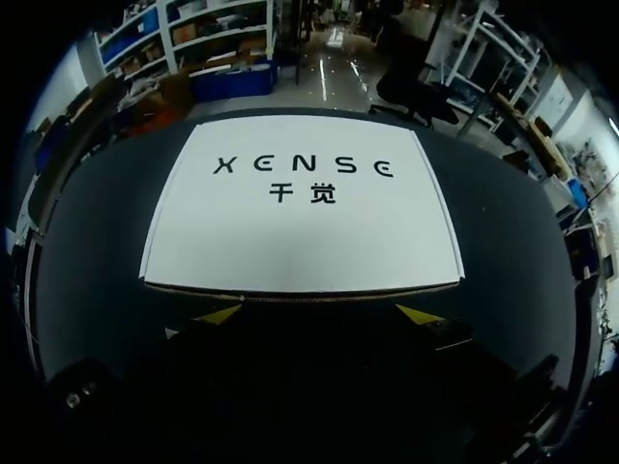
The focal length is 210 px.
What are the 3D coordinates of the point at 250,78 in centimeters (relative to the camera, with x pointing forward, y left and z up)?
(133.6, 60.6, 144.5)

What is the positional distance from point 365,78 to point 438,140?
2.458m

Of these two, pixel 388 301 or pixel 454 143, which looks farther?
pixel 454 143

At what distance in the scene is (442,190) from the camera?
0.191 m

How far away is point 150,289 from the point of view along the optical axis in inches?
4.72

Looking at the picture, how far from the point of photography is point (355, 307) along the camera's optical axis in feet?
0.417

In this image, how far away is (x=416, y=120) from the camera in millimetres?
1244

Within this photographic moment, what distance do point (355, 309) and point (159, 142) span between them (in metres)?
0.311

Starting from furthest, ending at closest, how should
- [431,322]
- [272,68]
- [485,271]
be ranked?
[272,68] > [485,271] > [431,322]

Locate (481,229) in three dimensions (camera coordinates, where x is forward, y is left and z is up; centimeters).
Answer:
(17.7, -18.5, 1.1)

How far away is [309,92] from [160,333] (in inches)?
81.38

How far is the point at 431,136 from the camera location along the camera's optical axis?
23.7 cm

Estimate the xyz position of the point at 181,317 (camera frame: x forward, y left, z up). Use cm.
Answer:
(11.9, 10.3, -5.9)

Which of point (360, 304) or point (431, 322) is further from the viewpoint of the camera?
point (360, 304)

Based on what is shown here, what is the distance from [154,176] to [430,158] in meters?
0.334

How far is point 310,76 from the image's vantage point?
68.88 inches

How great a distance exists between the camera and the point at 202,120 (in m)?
0.212

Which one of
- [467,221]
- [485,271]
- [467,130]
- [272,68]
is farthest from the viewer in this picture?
[272,68]

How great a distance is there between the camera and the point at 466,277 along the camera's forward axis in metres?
0.151

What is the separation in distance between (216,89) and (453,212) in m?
2.149

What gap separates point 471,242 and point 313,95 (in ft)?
6.327

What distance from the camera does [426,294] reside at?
5.61 inches
